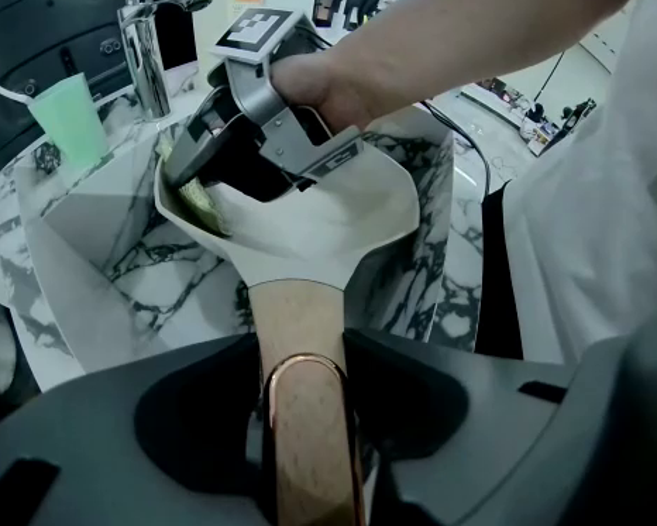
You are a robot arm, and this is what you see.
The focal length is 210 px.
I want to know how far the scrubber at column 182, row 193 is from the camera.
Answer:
6.9 inches
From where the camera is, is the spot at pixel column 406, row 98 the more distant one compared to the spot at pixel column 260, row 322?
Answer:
Yep
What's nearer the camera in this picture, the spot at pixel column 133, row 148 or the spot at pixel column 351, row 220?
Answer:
The spot at pixel column 133, row 148
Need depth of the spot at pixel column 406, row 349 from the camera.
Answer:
2.8 inches
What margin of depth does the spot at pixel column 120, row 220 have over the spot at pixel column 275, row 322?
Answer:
3.6 inches
